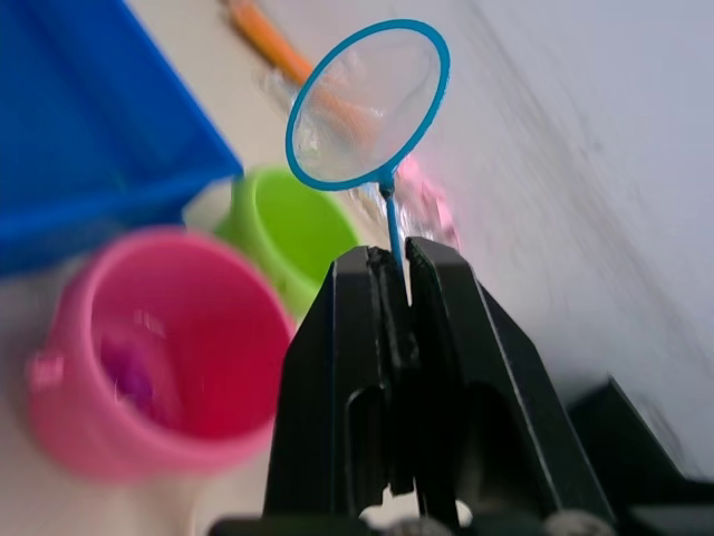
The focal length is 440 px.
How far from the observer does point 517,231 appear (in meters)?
0.73

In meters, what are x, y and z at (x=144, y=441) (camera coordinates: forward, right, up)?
(0.169, -0.083, -0.069)

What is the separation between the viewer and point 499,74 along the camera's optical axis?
653 mm

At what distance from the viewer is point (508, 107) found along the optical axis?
66.6cm

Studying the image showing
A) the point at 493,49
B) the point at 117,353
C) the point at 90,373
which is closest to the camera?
the point at 90,373

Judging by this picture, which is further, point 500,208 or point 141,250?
point 500,208

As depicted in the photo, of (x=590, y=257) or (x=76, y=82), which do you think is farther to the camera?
(x=590, y=257)

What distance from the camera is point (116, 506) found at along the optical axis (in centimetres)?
20.3

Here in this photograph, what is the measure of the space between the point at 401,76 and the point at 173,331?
182 mm

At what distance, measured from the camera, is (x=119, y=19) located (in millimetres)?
314

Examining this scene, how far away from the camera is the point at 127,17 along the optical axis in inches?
11.94

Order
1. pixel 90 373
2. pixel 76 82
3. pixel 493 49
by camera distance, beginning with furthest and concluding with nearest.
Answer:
pixel 493 49 > pixel 76 82 > pixel 90 373

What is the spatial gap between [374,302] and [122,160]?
298mm

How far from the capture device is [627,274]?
0.70 metres

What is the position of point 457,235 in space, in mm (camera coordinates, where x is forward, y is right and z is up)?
(758, 174, 51)

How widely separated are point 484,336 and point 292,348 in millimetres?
28

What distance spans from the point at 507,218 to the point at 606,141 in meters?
0.18

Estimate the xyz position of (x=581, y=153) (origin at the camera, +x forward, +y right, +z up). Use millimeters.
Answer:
(660, 342, 169)

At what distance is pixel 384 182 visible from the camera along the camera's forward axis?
0.16 meters

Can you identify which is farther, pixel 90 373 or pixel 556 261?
pixel 556 261

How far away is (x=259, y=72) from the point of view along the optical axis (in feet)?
1.87

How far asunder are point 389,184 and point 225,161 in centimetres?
17.1

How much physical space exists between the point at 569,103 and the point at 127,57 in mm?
588
